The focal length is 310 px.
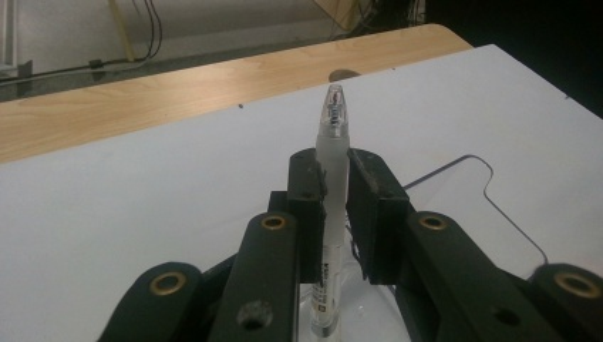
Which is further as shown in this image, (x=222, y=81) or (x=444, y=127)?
(x=222, y=81)

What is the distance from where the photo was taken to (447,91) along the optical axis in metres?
0.37

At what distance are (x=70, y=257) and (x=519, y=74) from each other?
1.743 feet

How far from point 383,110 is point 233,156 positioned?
169 millimetres

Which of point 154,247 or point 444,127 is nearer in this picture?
point 154,247

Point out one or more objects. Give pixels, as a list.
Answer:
- clear pen (332, 164)

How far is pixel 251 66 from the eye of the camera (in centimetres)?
38.1

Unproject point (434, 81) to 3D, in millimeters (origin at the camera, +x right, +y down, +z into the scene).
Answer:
(164, -110, 379)

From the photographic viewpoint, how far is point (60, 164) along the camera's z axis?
9.52 inches

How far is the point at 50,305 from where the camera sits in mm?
183

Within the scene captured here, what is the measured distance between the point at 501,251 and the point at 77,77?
1566 mm

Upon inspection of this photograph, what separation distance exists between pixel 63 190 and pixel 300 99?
22.1 cm

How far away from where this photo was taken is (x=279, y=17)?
1.77 m

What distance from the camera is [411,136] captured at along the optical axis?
31.5 cm

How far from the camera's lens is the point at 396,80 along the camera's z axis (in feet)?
1.21

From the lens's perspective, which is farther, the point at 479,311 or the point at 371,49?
the point at 371,49

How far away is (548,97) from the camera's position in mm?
392

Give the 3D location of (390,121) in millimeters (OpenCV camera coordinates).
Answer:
(93, -52, 324)
